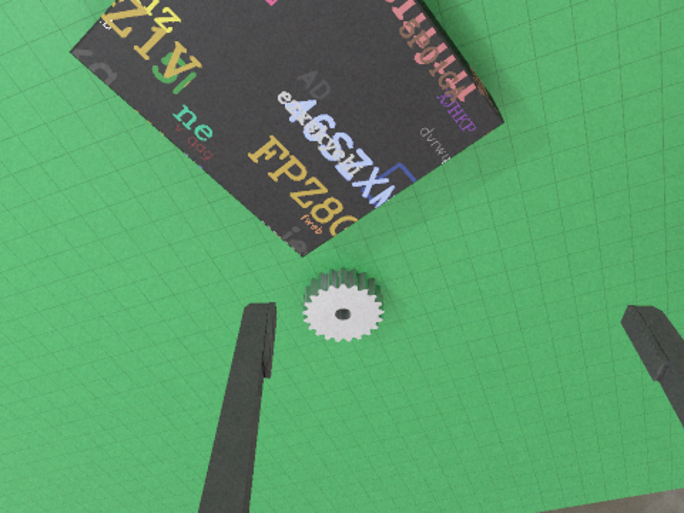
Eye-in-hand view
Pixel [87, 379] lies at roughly 323 mm from the camera.
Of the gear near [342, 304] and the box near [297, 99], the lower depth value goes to the box.
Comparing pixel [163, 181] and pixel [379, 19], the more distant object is pixel [163, 181].
